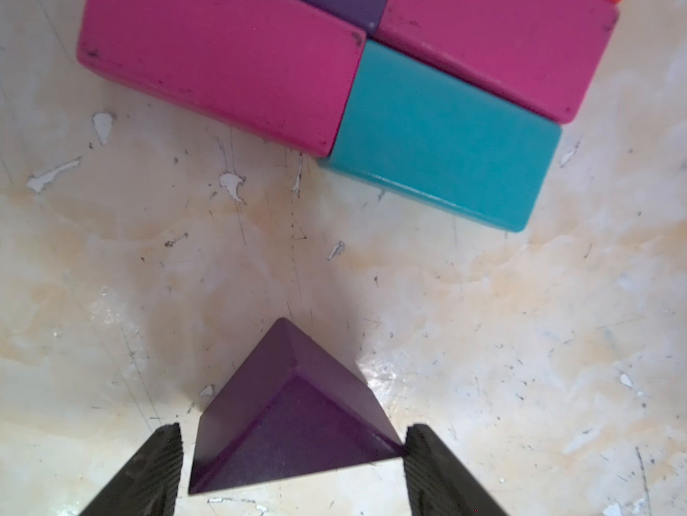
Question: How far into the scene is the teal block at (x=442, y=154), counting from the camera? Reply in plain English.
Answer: 9.5 centimeters.

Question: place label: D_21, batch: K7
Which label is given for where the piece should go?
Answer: The place label is D_21.

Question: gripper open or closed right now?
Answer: It's open, with the two fingertips well apart.

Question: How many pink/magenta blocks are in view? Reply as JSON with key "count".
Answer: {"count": 2}

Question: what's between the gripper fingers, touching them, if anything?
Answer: a purple triangular block

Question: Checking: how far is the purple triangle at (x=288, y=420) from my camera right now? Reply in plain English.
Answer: Close to 8.4 centimeters.

